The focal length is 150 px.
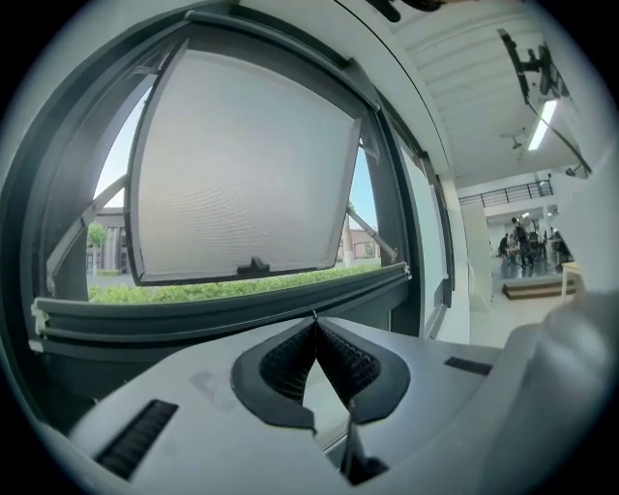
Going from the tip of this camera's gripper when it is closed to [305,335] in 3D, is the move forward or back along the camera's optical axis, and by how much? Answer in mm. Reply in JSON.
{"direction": "back", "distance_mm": 24}

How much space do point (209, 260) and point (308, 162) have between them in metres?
0.497

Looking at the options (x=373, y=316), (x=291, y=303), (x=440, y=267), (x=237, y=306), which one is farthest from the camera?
(x=440, y=267)

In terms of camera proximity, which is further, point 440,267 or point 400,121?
point 440,267

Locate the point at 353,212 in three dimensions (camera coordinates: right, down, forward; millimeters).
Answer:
(183, -157, 648)

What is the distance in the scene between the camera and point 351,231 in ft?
2.193

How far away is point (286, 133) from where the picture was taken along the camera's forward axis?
442mm

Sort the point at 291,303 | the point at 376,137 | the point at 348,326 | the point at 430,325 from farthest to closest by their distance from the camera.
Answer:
1. the point at 430,325
2. the point at 376,137
3. the point at 291,303
4. the point at 348,326

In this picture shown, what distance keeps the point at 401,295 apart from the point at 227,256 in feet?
1.932

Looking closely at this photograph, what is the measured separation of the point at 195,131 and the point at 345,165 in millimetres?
594

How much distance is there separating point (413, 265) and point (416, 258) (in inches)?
1.00

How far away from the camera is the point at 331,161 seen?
57.7cm

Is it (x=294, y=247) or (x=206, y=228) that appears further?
(x=294, y=247)

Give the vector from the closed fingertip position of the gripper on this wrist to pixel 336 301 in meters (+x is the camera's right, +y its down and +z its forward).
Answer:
(0.029, 0.037, 0.121)

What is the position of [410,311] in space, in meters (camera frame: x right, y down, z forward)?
(0.354, 0.239, 0.451)

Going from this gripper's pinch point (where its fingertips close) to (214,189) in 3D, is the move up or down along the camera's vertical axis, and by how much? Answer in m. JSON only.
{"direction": "up", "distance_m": 0.226}

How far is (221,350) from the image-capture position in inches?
2.14

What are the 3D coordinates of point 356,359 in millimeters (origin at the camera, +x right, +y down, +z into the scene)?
(21, 57, 61)

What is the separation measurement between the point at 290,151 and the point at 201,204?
1.144 feet

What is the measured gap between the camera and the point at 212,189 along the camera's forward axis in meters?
0.370

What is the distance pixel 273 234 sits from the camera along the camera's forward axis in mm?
523

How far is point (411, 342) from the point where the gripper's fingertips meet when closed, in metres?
0.068

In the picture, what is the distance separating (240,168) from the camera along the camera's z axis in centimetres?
39.9

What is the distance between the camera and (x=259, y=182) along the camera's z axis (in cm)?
44.6

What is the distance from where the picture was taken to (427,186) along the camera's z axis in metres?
1.448

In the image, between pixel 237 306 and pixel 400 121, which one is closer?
pixel 237 306

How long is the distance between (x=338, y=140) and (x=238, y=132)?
41.6 cm
